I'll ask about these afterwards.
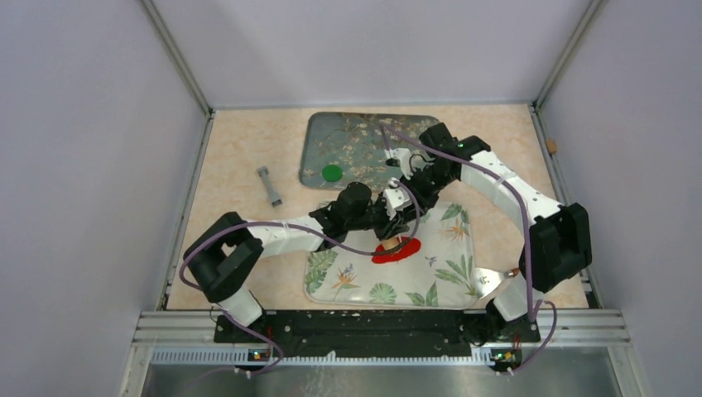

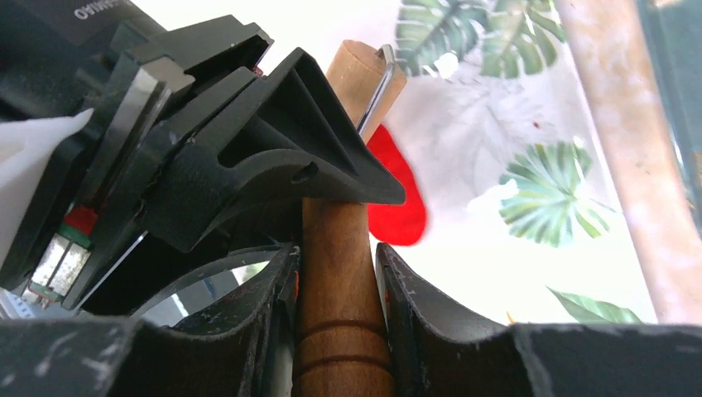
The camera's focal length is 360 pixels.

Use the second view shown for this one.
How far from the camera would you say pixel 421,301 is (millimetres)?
86mm
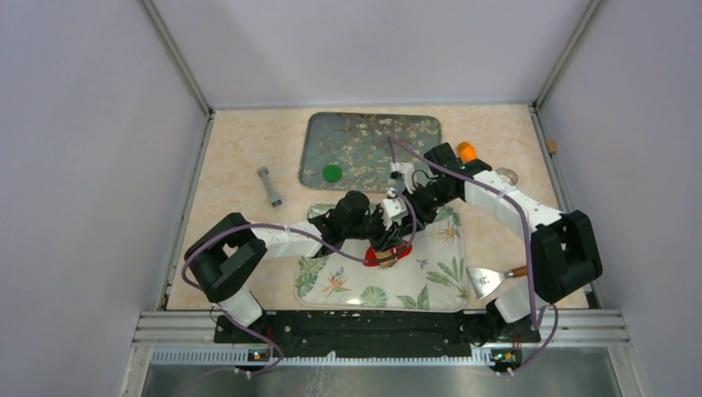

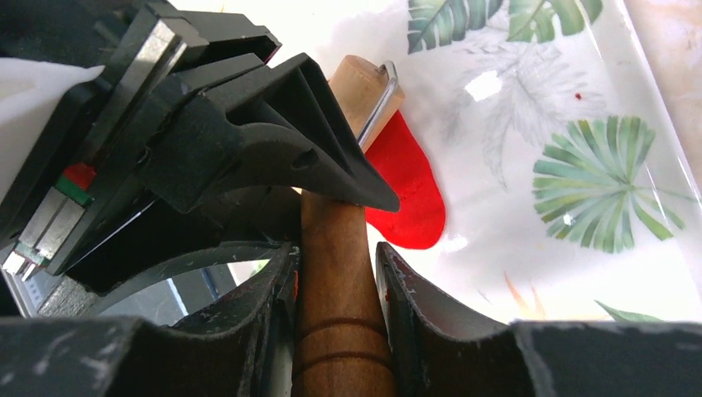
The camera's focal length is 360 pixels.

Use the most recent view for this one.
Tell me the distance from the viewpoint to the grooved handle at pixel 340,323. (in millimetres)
102mm
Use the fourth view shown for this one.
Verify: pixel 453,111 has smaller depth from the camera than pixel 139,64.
no
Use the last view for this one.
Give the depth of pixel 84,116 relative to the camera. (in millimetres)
64mm
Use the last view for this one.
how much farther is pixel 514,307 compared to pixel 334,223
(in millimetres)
83mm
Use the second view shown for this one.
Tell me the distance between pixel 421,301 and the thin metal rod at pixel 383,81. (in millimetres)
109mm
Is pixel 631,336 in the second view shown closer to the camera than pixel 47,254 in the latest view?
yes
